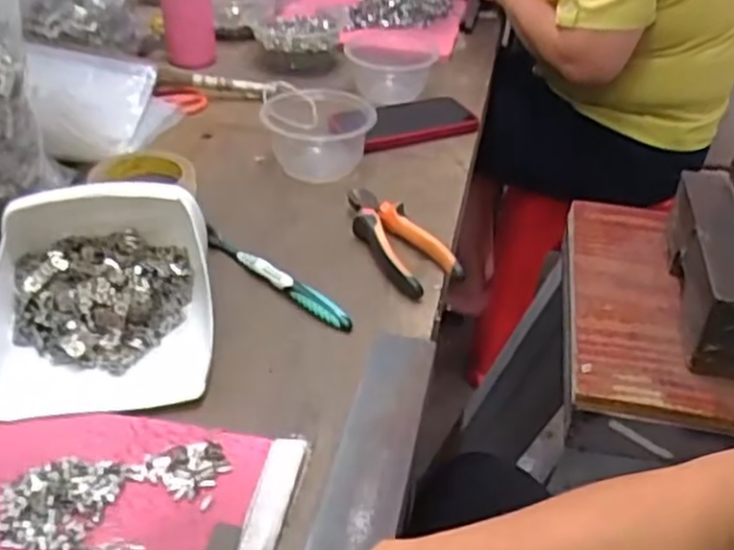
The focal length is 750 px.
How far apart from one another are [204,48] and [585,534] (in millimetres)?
909

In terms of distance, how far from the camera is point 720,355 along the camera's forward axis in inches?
23.65

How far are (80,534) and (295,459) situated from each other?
0.418ft

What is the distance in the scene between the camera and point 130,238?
2.030 feet

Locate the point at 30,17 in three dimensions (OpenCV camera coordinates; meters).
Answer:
(-0.387, -0.297, 0.872)

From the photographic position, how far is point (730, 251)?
62.5cm

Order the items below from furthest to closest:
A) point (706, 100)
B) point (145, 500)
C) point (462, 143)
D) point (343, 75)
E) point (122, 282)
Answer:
point (706, 100) > point (343, 75) > point (462, 143) > point (122, 282) > point (145, 500)

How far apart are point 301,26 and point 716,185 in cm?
54.5

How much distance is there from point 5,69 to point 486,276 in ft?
3.504

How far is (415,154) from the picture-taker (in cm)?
82.3

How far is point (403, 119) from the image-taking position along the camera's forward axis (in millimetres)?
901

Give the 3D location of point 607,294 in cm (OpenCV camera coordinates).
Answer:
(22.6, 1.8, 69.4)

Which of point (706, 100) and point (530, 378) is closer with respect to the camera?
point (530, 378)

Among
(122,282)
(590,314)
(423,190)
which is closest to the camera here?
(122,282)

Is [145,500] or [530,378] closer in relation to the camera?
[145,500]

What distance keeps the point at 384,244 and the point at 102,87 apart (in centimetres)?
40.2

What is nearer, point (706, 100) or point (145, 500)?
point (145, 500)

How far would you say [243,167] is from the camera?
0.785 meters

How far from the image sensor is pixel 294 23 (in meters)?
0.969

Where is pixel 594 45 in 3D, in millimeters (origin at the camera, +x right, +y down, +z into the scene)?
(310, -314, 999)

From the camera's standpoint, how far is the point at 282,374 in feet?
1.809

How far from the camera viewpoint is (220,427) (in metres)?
0.500

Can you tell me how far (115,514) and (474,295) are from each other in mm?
1112
